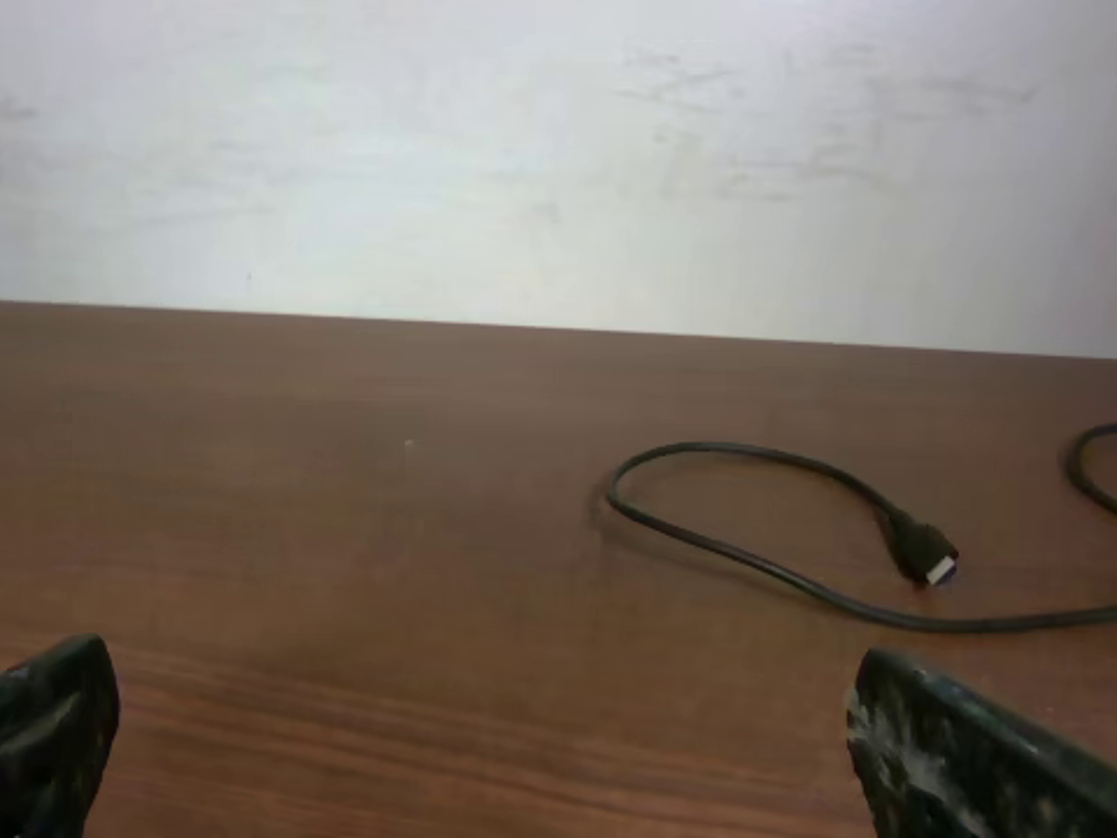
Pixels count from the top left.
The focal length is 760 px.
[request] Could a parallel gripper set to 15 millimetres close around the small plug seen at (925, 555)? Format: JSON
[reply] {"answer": false}
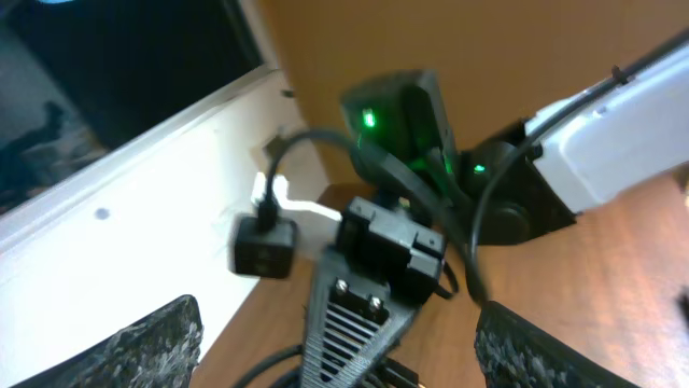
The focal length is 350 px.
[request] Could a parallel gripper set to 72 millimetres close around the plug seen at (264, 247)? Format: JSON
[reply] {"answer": true}
